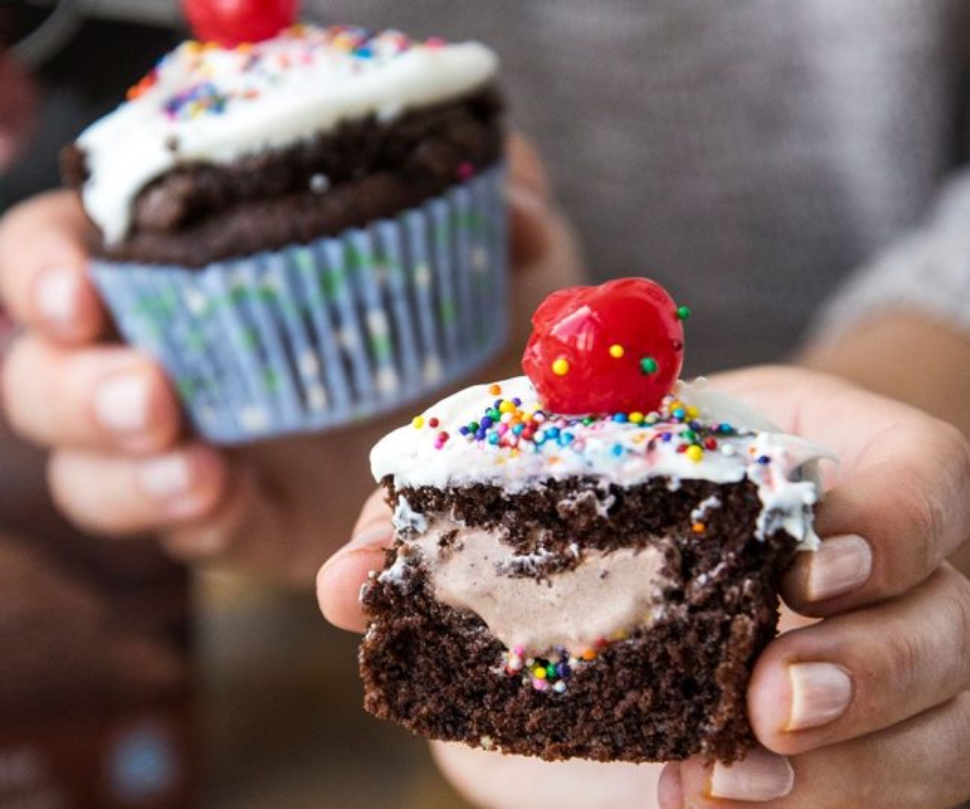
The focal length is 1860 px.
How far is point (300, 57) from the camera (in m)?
0.337
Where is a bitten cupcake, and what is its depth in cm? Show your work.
Location: (584, 548)
Opposite edges: (476, 745), (687, 311)
Size in the image = sqrt((687 - 476)^2 + (745 - 311)^2) = 483 px
Physical size ≈ 6.0 cm
Distance = focal length * physical size / size in the image = 1860 * 6.0 / 483 = 23.1 cm
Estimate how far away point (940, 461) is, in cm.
25.4
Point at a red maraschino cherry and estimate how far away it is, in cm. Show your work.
Location: (606, 348)
Opposite edges: (526, 372), (688, 314)
Size in the image = sqrt((688 - 526)^2 + (372 - 314)^2) = 172 px
Physical size ≈ 2.1 cm
Distance = focal length * physical size / size in the image = 1860 * 2.1 / 172 = 22.7 cm
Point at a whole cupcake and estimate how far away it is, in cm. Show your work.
Location: (302, 223)
Opposite edges: (93, 264), (499, 184)
Size in the image = sqrt((499 - 93)^2 + (264 - 184)^2) = 414 px
Physical size ≈ 7.6 cm
Distance = focal length * physical size / size in the image = 1860 * 7.6 / 414 = 34.1 cm
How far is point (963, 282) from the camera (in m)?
0.394
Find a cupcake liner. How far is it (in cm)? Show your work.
Location: (324, 317)
Opposite edges: (136, 347), (503, 278)
Size in the image = sqrt((503 - 136)^2 + (347 - 278)^2) = 373 px
Physical size ≈ 7.1 cm
Distance = focal length * physical size / size in the image = 1860 * 7.1 / 373 = 35.4 cm
